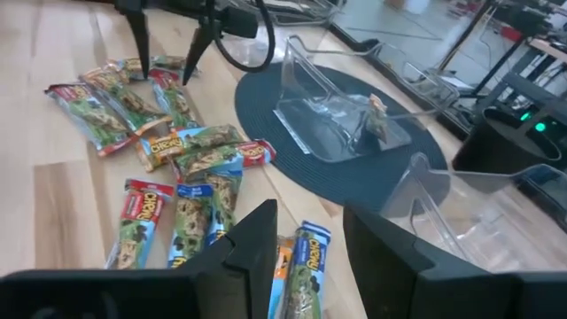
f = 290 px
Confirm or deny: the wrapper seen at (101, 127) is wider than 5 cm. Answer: no
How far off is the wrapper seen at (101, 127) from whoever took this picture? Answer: 30.6 cm
